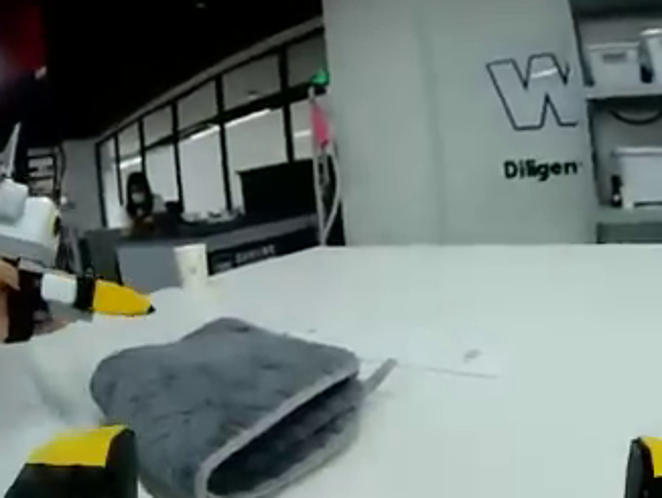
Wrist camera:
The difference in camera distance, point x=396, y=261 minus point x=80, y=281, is 0.594 m.
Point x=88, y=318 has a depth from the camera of 0.320 m.
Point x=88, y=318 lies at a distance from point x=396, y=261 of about 0.678 m.
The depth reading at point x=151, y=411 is 0.241 m.
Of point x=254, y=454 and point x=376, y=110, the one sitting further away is point x=376, y=110.
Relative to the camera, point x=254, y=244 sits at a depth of 2.716 m.
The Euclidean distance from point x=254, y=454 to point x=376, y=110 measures 2.726 m.
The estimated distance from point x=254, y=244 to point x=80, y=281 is 2.426 m.
